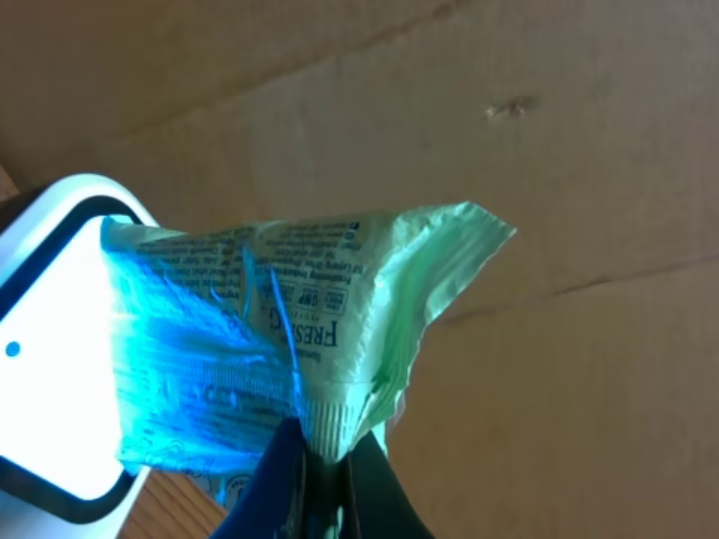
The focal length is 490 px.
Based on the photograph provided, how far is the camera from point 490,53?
0.20 meters

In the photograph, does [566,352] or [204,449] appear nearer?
[204,449]

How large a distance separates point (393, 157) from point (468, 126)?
0.04m

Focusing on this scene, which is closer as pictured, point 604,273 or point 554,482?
point 604,273

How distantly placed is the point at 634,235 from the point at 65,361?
239 millimetres

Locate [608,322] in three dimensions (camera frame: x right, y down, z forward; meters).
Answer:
(0.128, 0.027, 0.257)

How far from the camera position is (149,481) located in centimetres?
24.4

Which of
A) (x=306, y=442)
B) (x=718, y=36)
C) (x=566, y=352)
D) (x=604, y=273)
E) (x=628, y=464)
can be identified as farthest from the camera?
(x=628, y=464)

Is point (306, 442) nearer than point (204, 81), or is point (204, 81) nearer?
point (306, 442)

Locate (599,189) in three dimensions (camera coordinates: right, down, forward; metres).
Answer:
(0.108, -0.036, 0.224)

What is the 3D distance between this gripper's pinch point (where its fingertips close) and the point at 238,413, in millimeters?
31

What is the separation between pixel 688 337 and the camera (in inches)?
10.27

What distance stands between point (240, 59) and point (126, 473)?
0.16 meters

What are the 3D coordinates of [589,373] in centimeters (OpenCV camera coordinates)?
(12.6, 5.7, 27.3)

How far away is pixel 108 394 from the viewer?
139mm

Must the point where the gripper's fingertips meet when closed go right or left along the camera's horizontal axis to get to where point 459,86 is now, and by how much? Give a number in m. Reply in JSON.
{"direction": "right", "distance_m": 0.047}

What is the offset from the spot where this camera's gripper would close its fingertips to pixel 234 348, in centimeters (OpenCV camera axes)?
(-2.4, -1.6, 1.8)

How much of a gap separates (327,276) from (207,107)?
15.4cm

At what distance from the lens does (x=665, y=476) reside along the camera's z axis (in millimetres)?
308

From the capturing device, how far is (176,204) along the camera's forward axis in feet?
0.76

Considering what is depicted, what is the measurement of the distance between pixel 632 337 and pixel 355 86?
0.19 metres

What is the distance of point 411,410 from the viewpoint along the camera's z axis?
28.7 cm

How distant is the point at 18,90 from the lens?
0.21m

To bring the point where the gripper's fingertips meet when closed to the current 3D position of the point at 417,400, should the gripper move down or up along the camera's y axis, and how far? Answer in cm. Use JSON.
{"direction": "down", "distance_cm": 4.1}

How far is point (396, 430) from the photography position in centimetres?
29.4

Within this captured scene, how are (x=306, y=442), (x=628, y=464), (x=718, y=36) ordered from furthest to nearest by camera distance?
(x=628, y=464), (x=718, y=36), (x=306, y=442)

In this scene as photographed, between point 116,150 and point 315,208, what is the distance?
0.317 feet
